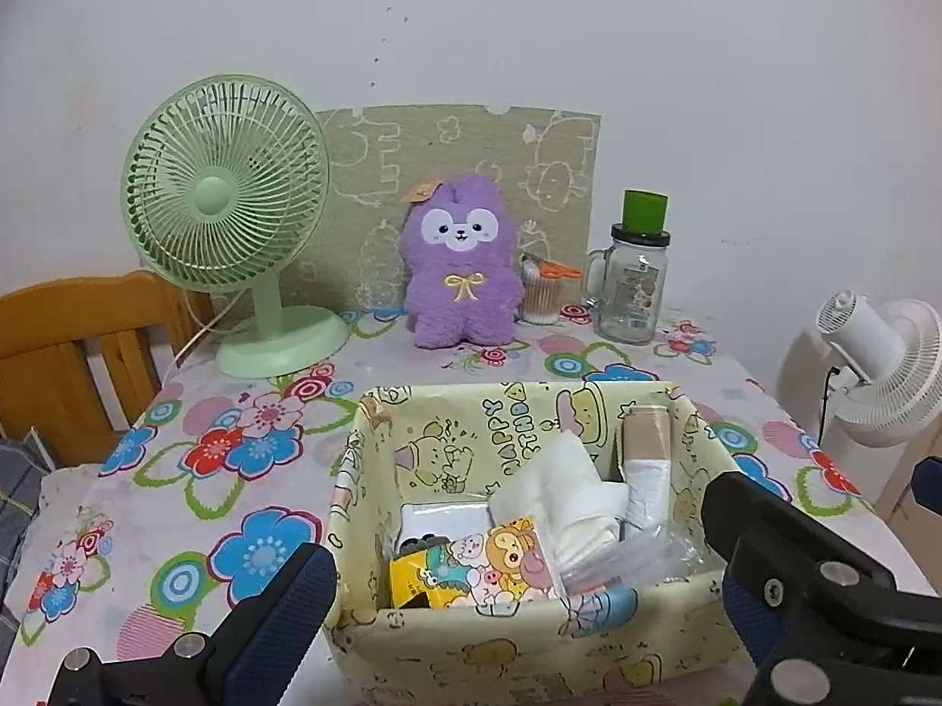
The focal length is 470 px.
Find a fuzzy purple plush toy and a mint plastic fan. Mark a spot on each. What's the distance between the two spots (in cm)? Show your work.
Fuzzy purple plush toy: at (456, 238), depth ≈ 49.7 cm
Mint plastic fan: at (225, 176), depth ≈ 29.6 cm
Offset across the image ≈ 17.6 cm
Depth offset = 49.7 - 29.6 = 20.1 cm
Straight-line distance = sqrt(offset across the image^2 + depth offset^2) = sqrt(17.6^2 + 20.1^2) = 26.7 cm
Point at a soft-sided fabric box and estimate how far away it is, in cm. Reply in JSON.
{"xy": [418, 444], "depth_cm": 27.4}
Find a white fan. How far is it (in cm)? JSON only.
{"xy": [902, 354], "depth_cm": 58.7}
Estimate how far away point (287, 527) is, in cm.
28.6
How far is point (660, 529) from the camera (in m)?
0.218
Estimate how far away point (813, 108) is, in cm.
53.6
